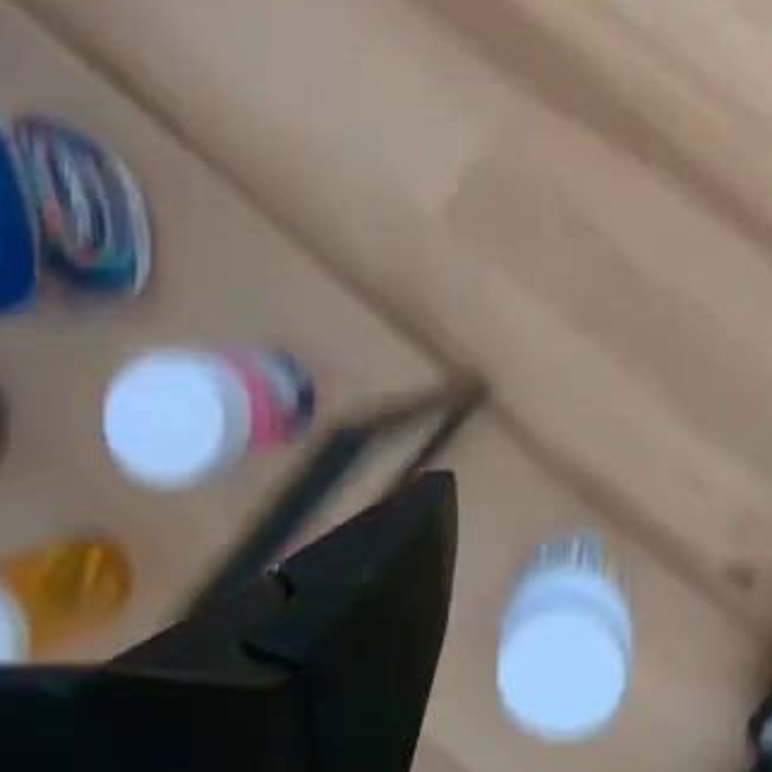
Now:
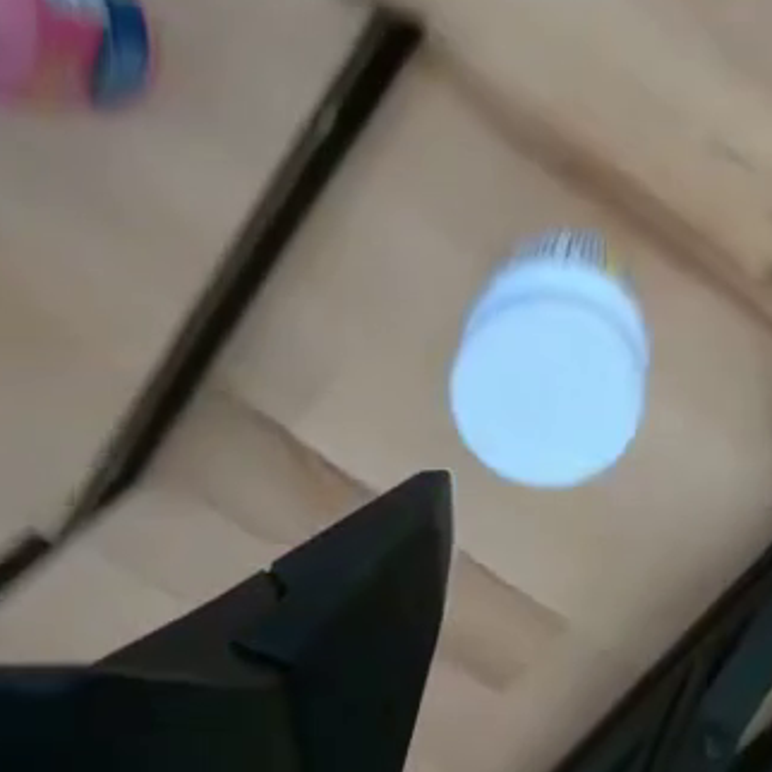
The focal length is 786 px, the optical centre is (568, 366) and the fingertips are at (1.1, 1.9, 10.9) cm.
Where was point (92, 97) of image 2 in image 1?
[284, 438]
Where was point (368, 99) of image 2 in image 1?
[445, 435]
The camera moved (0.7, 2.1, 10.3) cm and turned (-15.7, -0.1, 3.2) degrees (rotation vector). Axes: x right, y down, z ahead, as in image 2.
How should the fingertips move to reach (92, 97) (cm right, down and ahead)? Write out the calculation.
Same point in image 1: (284, 438)
Lens distortion: small
With the camera's turn undone = (284, 438) rotated by (15.7, 0.1, -3.2) degrees = (281, 237)
Parallax in x = 281 - 92 = 189 px
Pixels from centre = 281 - 568 = -287 px
Depth = (focal length * move right - pixels from centre * move ahead) / parallax = (786 * 0.7 - (-287) * 10.3) / 189 = (550.2 - (-2956.1)) / 189 = 3506.3 / 189 = 18.6 cm
Right of the camera = (x - centre x) * depth / focal length = (92 - 568) * 18.6 / 786 = -11.3 cm
Down from the camera = (y - centre y) * depth / focal length = (97 - 366) * 18.6 / 786 = -6.4 cm
Offset = (right, down, depth) - fingertips = (-11.3, -6.4, 18.6) - (1.1, 1.9, 10.9) = (-12.4, -8.3, 7.7) cm
Would the fingertips close on that exact spot? no
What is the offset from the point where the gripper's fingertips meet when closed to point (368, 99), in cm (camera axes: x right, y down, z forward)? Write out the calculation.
Same point in image 1: (445, 435)
Lens distortion: small
With the camera's turn undone = (445, 435) rotated by (15.7, 0.1, -3.2) degrees = (443, 225)
Parallax in y = 225 - 99 = 126 px
Pixels from centre = 225 - 366 = -141 px
Depth = (focal length * move down - pixels from centre * move ahead) / parallax = (786 * 2.1 - (-141) * 10.3) / 126 = (1650.6 - (-1452.3)) / 126 = 3102.9 / 126 = 24.6 cm
Right of the camera = (x - centre x) * depth / focal length = (368 - 568) * 24.6 / 786 = -6.3 cm
Down from the camera = (y - centre y) * depth / focal length = (99 - 366) * 24.6 / 786 = -8.4 cm
Offset = (right, down, depth) - fingertips = (-6.3, -8.4, 24.6) - (1.1, 1.9, 10.9) = (-7.4, -10.3, 13.7) cm
Would the fingertips close on that exact spot? no
